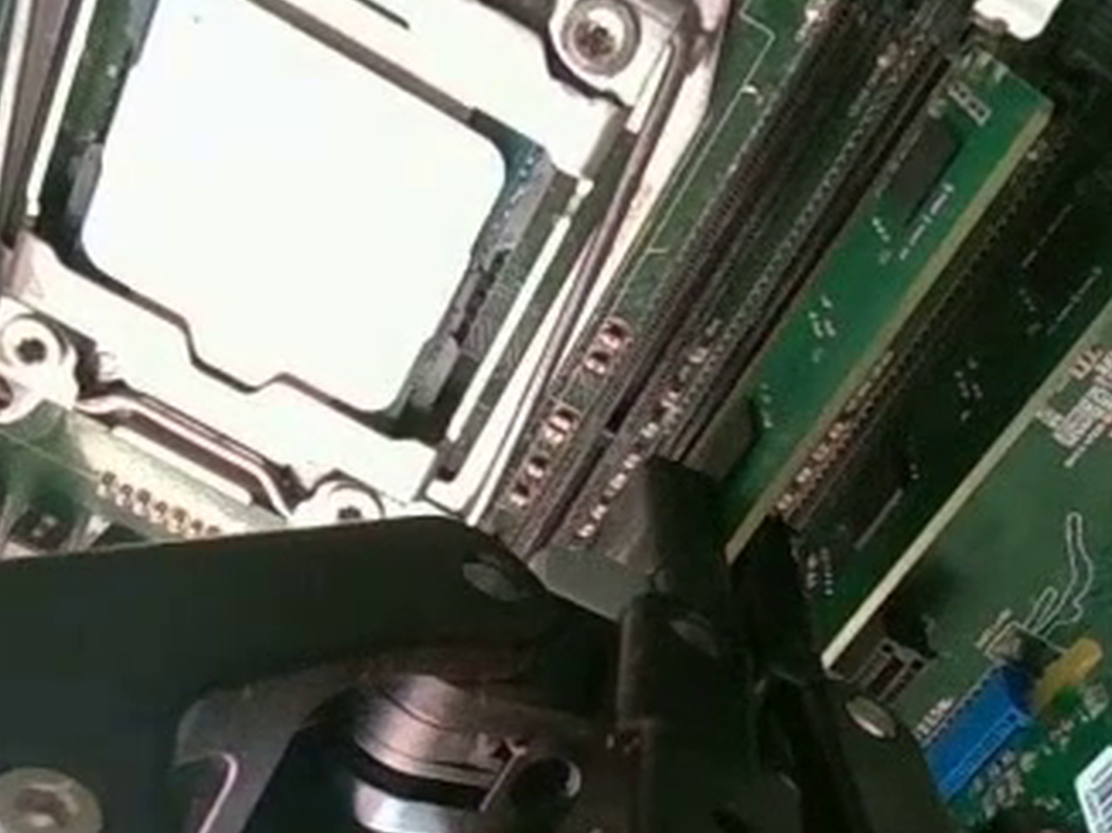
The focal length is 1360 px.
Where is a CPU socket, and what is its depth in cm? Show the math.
Location: (339, 131)
Edge pixels: (0, 80), (637, 244)
Size in the image = sqrt((637 - 0)^2 + (244 - 80)^2) = 658 px
Real size: about 7.8 cm
Depth = focal length * real size / size in the image = 1360 * 7.8 / 658 = 16.1 cm
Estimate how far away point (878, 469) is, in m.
0.165
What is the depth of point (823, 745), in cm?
12.3
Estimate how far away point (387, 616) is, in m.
0.106
